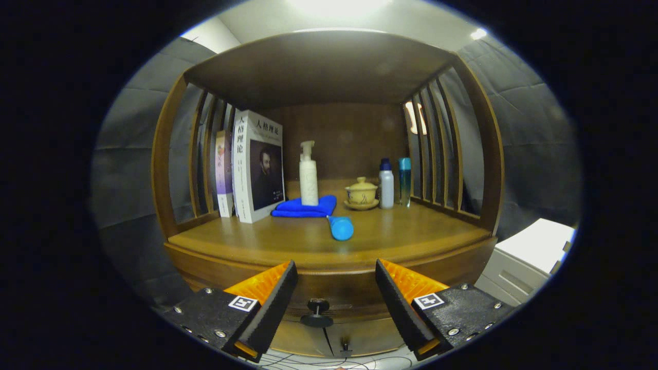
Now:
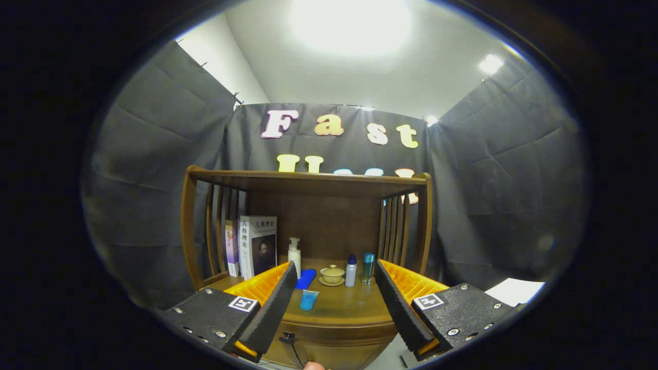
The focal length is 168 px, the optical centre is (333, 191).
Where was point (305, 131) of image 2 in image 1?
hidden
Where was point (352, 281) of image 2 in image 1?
[390, 197]
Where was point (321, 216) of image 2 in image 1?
[336, 125]
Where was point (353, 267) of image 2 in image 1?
[389, 174]
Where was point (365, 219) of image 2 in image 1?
[388, 127]
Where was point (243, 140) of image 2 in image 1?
hidden
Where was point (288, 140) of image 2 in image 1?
hidden
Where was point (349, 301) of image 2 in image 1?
[399, 219]
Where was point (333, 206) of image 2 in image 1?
[349, 114]
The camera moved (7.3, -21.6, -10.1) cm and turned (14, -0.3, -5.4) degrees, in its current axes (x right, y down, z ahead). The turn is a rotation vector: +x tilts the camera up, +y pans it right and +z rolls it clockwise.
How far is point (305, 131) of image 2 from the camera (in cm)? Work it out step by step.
Same point in image 1: hidden, so can't triangulate
Depth by eye ~ 116.3 cm
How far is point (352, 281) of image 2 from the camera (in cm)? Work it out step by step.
Same point in image 1: (390, 197)
Lens distortion: too large to triangulate
Depth by eye ~ 46.9 cm
